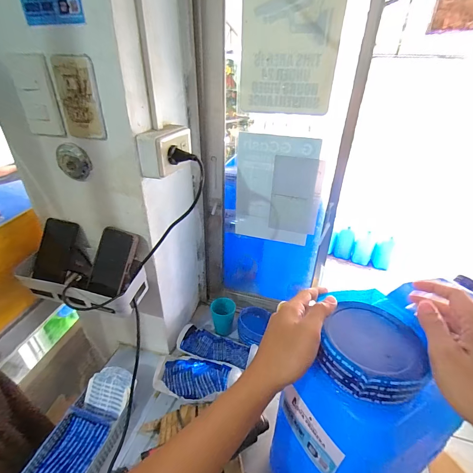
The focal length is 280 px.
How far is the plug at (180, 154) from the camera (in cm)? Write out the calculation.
Edges: (168, 148), (196, 161)
True size ≈ 5.7 cm
Size in pixels = √((196 - 168)² + (161 - 148)²) = 31 px
Depth = focal length · true size / size in pixels = 280 · 5.7 / 31 = 51.5 cm
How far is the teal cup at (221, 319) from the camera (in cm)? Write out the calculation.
Edges: (222, 297), (222, 336)
True size ≈ 11.6 cm
Size in pixels = 336 - 297 = 39 px
Depth = focal length · true size / size in pixels = 280 · 11.6 / 39 = 83.3 cm
